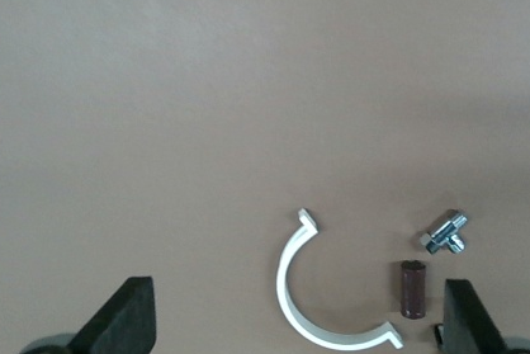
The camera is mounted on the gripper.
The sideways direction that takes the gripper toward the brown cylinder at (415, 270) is right.
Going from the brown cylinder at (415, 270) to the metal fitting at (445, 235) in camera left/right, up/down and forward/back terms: 1.4 inches right, 1.6 inches up and 0.0 inches back.
